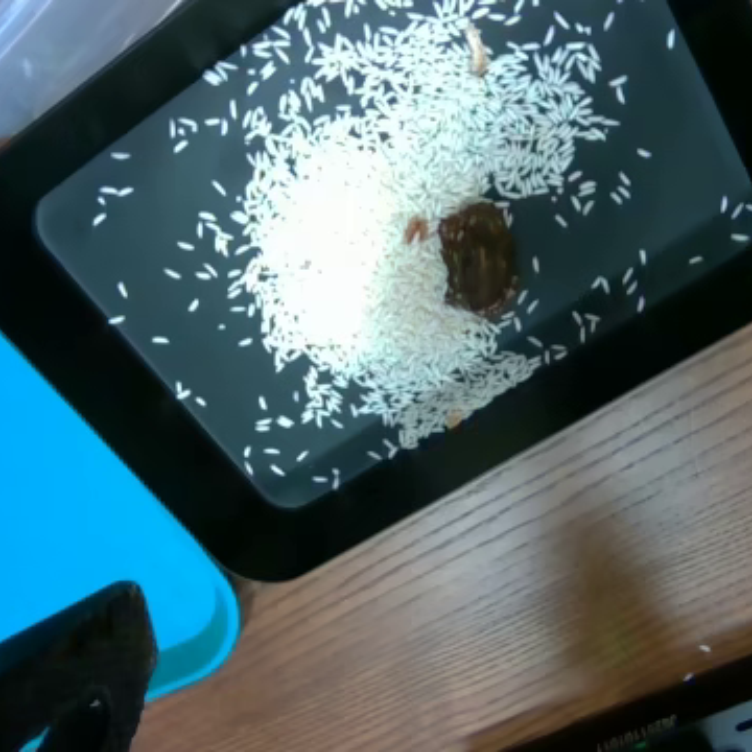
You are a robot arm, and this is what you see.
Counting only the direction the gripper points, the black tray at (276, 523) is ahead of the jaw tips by 180 mm.
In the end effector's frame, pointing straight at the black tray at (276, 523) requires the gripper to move down.
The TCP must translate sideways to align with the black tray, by 91 mm to the left.
